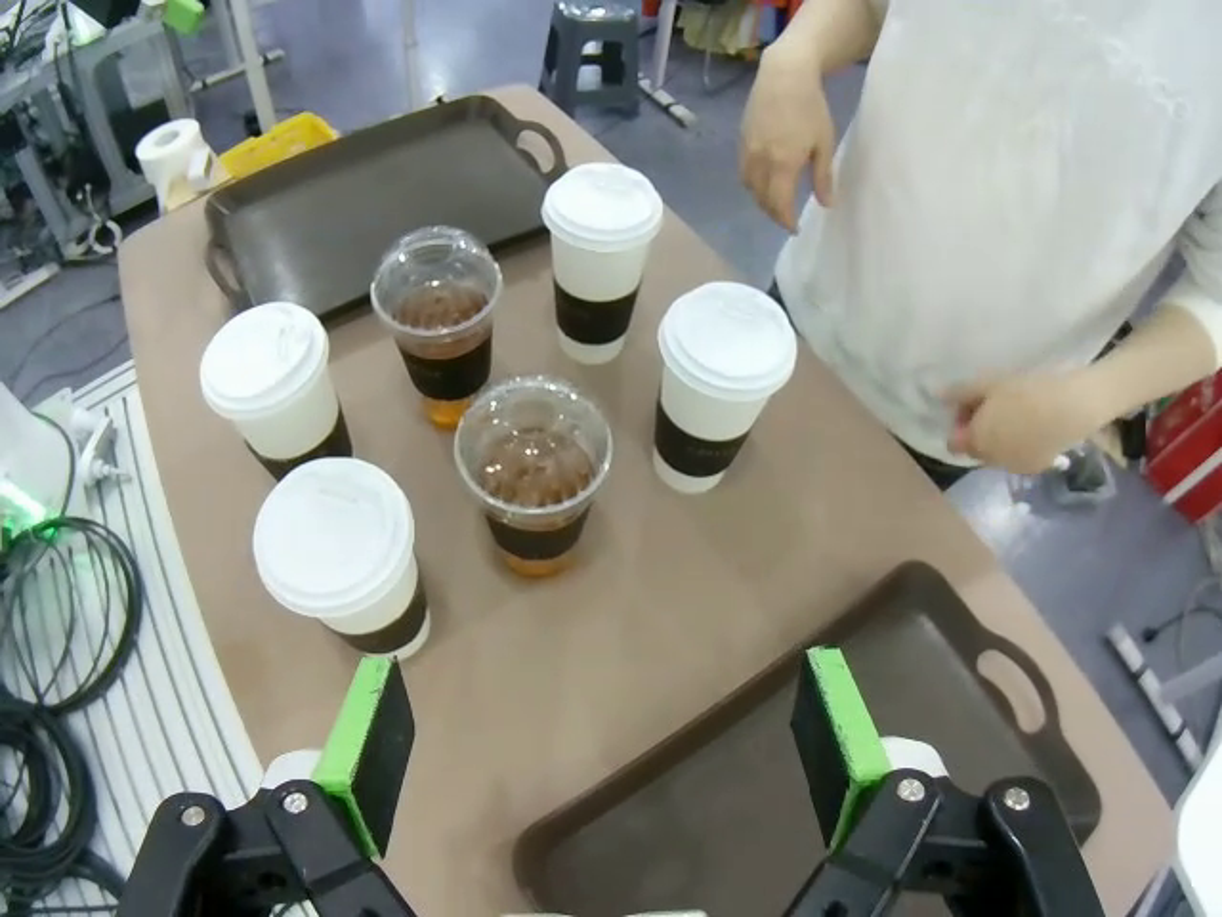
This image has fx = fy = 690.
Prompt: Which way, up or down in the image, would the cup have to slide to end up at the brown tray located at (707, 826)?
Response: Down

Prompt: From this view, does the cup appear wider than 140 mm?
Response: Nope

